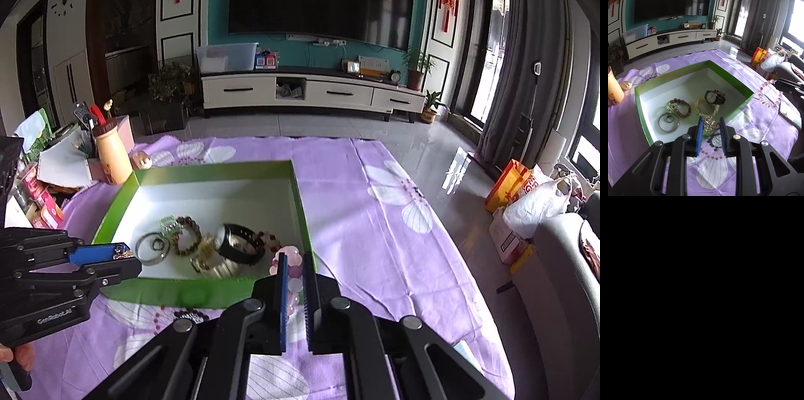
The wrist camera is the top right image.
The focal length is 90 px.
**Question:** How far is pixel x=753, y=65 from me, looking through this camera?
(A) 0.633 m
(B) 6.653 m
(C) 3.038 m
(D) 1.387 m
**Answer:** (D) 1.387 m

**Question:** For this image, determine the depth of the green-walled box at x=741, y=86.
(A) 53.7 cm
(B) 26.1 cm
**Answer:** (B) 26.1 cm

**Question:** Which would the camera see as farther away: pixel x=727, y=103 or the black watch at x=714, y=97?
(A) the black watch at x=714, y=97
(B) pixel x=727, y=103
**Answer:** (B) pixel x=727, y=103

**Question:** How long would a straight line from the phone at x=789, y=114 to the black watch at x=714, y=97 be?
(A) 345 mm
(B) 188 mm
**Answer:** (A) 345 mm

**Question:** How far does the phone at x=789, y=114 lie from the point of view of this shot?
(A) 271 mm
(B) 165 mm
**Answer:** (A) 271 mm

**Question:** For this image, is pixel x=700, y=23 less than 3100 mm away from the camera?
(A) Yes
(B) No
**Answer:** (A) Yes

